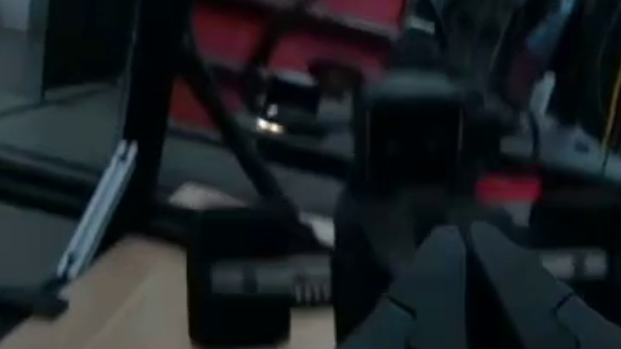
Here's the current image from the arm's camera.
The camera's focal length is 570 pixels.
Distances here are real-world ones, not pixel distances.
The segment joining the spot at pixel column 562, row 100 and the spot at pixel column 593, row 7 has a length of 25.2 cm.
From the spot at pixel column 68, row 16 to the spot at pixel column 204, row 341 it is 383.0 cm.
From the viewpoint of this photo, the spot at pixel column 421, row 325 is 6.7 cm away.
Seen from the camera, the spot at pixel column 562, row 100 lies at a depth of 112.3 cm.
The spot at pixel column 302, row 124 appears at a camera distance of 101.1 cm.
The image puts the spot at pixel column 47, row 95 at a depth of 369.4 cm.
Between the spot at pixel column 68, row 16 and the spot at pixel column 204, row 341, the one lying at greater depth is the spot at pixel column 68, row 16.
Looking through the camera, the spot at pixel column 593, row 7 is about 91.3 cm away.
